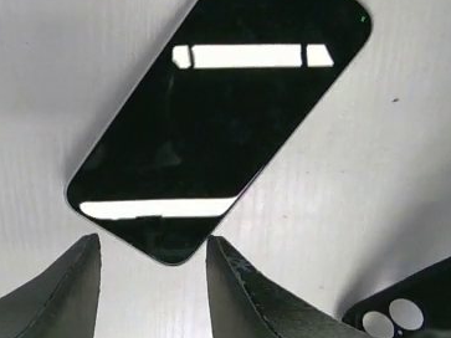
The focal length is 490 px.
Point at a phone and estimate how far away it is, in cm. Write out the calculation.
Position in the image: (272, 31)
Opposite edges: (157, 56), (280, 147)
Span in the image = sqrt((280 - 157)^2 + (147 - 56)^2) = 153 px
Physical span ≈ 6.8 cm
Depth = focal length * physical span / span in the image = 490 * 6.8 / 153 = 21.8 cm
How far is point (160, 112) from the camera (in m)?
0.212
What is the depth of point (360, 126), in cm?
22.3
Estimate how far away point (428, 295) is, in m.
0.216
